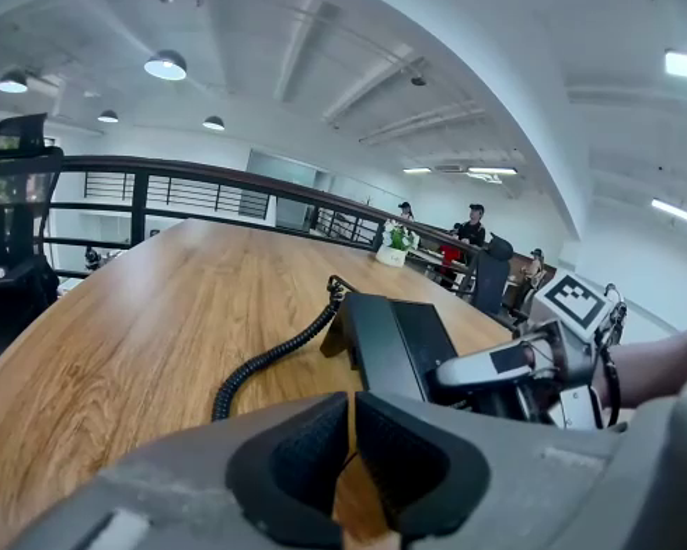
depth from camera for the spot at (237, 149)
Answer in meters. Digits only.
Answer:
4.34
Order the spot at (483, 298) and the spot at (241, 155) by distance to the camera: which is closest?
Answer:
spot at (483, 298)
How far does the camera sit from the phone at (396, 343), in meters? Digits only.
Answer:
0.18
